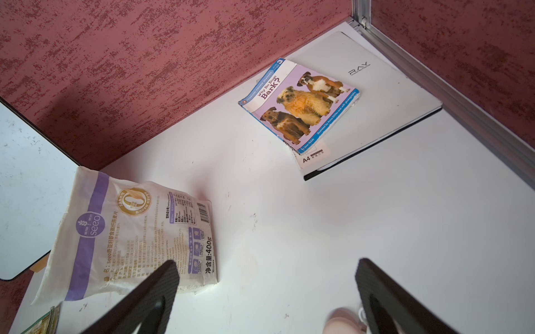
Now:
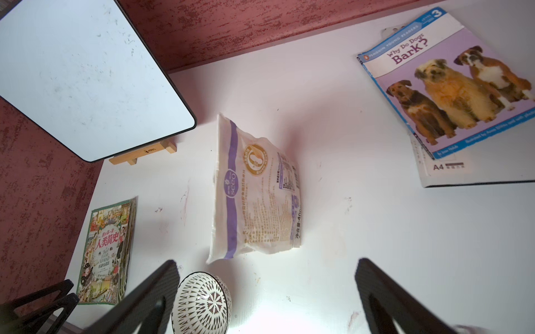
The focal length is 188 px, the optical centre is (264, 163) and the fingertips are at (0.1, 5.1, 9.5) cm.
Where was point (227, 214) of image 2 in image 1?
[76, 253]
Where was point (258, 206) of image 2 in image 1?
[136, 243]
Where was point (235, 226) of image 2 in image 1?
[89, 264]
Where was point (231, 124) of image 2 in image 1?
[98, 174]
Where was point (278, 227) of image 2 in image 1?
[162, 260]
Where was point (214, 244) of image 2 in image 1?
[46, 284]
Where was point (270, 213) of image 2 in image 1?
[151, 247]
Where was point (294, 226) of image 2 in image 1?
[197, 259]
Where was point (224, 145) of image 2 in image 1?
[82, 191]
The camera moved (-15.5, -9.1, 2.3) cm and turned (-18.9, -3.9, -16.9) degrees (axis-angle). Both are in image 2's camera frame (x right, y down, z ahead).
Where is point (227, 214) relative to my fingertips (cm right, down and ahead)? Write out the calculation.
Same point in image 1: (76, 253)
Lens distortion: small
Corrected for the turn = (76, 253) rotated by (18.9, 3.9, 16.9) degrees = (101, 134)
Parallax in x = 101 - 227 = -126 px
Pixels from centre = 101 - 264 = -163 px
Depth = (focal length * move right - pixels from centre * move ahead) / parallax = (188 * (-15.5) - (-163) * 2.3) / (-126) = (-2914 - (-374.9)) / (-126) = -2539.1 / (-126) = 20.2 cm
Right of the camera ~ -3.9 cm
Down from the camera ~ 5.1 cm
Offset = (right, down, depth) - fingertips = (-3.9, 5.1, 20.2) - (0.1, 5.1, 9.5) = (-4.0, 0.0, 10.7) cm
Is that point where the fingertips would close? no
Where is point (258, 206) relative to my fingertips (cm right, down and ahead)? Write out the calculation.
Same point in image 1: (136, 243)
Lens distortion: small
Corrected for the turn = (136, 243) rotated by (18.9, 3.9, 16.9) degrees = (152, 141)
Parallax in x = 152 - 258 = -106 px
Pixels from centre = 152 - 264 = -112 px
Depth = (focal length * move right - pixels from centre * move ahead) / parallax = (188 * (-15.5) - (-112) * 2.3) / (-106) = (-2914 - (-257.6)) / (-106) = -2656.4 / (-106) = 25.1 cm
Right of the camera ~ -0.7 cm
Down from the camera ~ 5.3 cm
Offset = (right, down, depth) - fingertips = (-0.7, 5.3, 25.1) - (0.1, 5.1, 9.5) = (-0.8, 0.2, 15.6) cm
Is that point where the fingertips would close? no
